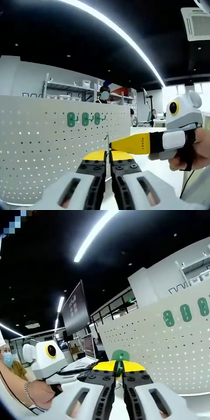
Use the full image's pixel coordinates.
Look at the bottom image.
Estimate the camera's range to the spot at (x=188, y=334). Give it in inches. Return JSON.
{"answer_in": 6.2}
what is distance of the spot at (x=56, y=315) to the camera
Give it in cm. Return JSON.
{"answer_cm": 453.0}
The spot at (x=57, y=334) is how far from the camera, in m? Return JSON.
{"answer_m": 5.576}
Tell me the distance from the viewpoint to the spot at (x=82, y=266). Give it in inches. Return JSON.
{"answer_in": 85.6}
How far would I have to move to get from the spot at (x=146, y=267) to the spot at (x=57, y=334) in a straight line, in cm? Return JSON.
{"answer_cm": 613.4}
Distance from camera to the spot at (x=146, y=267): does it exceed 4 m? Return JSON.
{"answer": false}
